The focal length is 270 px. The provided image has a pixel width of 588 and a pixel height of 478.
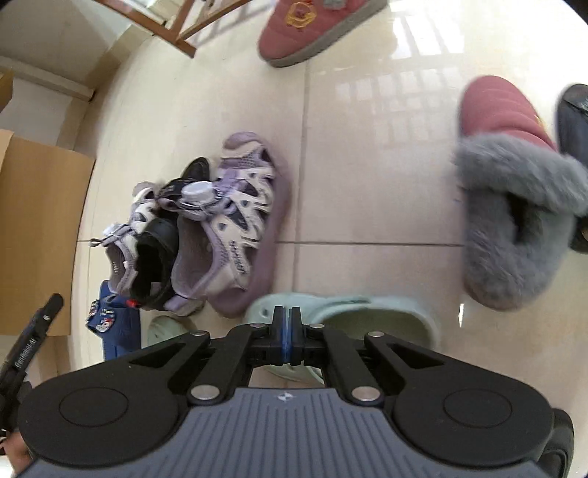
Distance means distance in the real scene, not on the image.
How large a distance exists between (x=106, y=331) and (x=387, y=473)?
465 mm

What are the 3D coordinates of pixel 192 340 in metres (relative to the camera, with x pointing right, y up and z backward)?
(-0.032, -0.032, -0.086)

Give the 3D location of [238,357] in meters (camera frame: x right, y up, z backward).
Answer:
(-0.014, -0.032, -0.074)

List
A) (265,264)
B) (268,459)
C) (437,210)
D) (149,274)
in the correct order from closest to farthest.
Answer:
(268,459) → (437,210) → (265,264) → (149,274)

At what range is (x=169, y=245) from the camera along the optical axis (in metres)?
0.26

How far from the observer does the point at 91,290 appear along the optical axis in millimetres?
549

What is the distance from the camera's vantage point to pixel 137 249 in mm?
290

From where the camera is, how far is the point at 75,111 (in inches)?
35.02

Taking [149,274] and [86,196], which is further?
[86,196]

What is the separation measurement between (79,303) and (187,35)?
721 millimetres

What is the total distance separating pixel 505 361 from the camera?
0.513 ft

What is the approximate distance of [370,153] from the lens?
0.24 metres

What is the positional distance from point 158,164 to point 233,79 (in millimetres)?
192

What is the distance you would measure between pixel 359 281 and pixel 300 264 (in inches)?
2.39

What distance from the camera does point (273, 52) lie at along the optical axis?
0.925 feet

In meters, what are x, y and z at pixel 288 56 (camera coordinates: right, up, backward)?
(0.002, 0.237, -0.279)

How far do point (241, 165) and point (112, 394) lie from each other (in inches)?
9.70

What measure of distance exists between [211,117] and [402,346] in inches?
15.38

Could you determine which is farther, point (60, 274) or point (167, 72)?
point (60, 274)

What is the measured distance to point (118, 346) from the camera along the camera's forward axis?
36.4 centimetres

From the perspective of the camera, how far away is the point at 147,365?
6.9 centimetres

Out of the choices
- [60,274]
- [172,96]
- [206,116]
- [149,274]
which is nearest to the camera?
[149,274]

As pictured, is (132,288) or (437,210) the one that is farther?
(132,288)
